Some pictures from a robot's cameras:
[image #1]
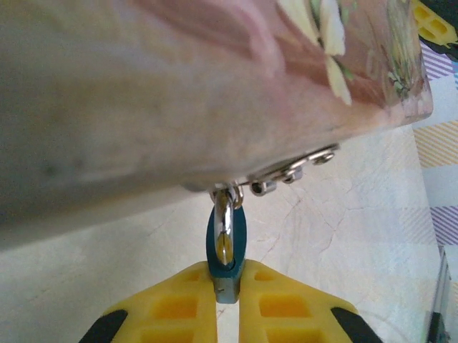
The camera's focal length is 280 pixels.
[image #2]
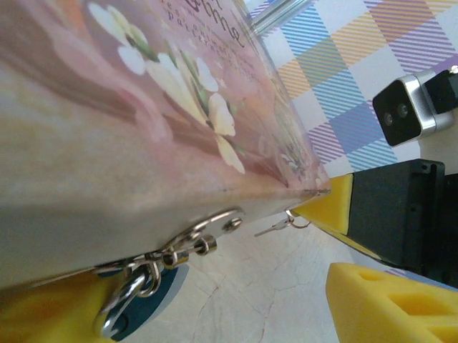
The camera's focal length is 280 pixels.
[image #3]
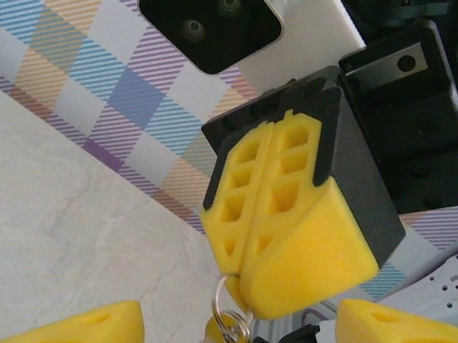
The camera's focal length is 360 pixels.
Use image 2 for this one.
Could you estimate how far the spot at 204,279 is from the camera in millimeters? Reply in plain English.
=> Looks like 165 millimeters.
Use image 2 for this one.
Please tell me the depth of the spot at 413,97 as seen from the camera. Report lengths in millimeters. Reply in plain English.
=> The spot at 413,97 sits about 178 millimeters away.
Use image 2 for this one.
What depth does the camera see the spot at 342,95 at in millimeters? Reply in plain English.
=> 639 millimeters from the camera.
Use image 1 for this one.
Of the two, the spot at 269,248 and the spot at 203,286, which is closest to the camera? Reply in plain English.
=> Going with the spot at 203,286.
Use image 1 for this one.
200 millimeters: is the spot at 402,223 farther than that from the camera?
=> Yes.
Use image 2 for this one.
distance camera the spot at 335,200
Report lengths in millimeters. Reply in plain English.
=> It's about 159 millimeters away.
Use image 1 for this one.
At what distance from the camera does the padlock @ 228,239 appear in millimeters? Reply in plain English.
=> Roughly 70 millimeters.
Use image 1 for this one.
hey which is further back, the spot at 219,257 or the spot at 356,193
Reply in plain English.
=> Farther: the spot at 356,193
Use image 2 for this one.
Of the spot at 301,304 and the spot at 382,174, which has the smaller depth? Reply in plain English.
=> It's the spot at 382,174.
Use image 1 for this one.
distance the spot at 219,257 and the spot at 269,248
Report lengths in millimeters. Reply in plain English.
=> I get 100 millimeters.
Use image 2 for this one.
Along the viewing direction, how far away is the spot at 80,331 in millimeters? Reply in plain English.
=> It's about 64 millimeters away.
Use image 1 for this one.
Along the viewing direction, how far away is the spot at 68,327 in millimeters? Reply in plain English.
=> About 86 millimeters.
